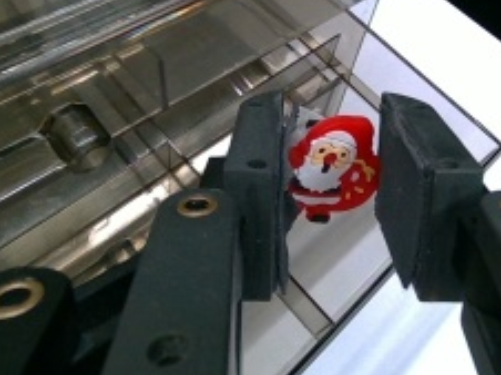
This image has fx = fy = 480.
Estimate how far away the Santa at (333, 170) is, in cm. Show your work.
Real size ≈ 2.1 cm
Opposite edges: (333, 118), (333, 211)
Size in pixels = 211 − 118 = 93 px
Distance = focal length × real size / size in pixels = 480 × 2.1 / 93 = 10.8 cm
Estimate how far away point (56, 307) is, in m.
0.058
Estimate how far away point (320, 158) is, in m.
0.102
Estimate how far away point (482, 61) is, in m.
0.261
